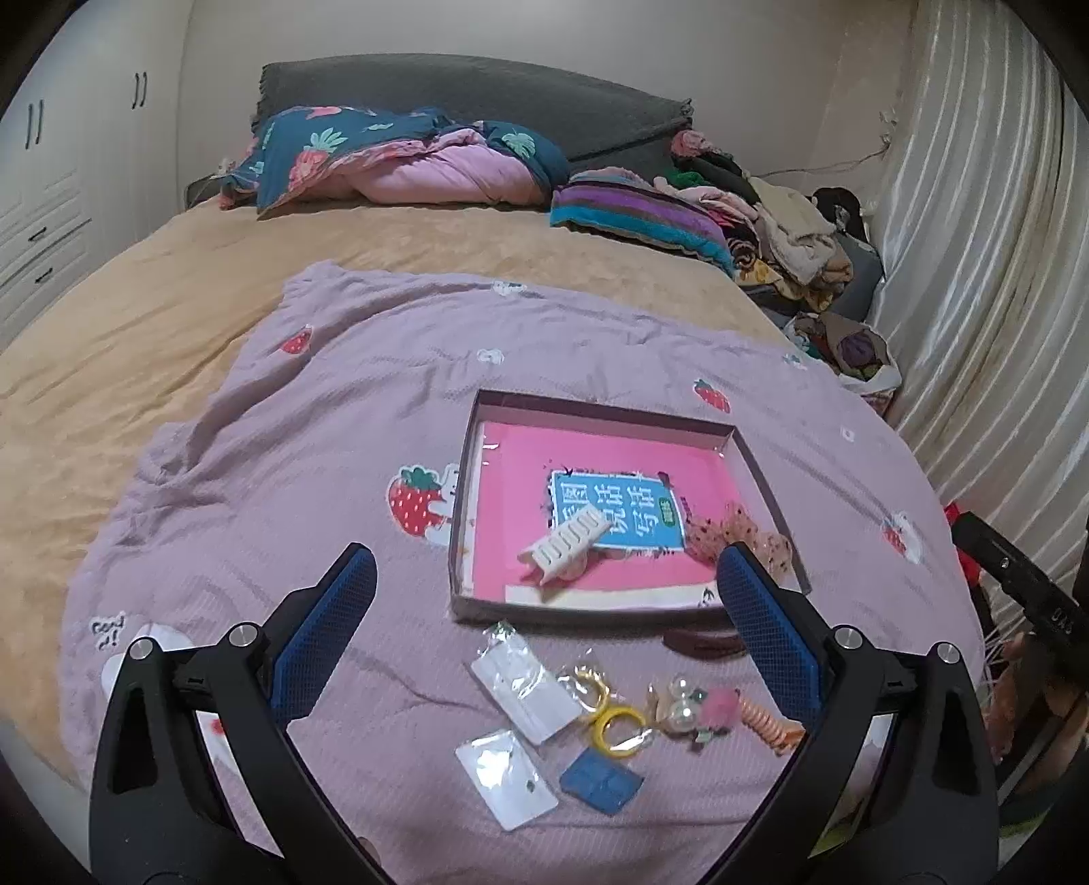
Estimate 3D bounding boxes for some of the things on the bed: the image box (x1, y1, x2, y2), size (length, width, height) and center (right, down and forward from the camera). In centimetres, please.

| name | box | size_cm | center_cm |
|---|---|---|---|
| white card | [470, 633, 583, 746] | [7.0, 3.6, 1.7] | [-1.3, 16.0, 23.5] |

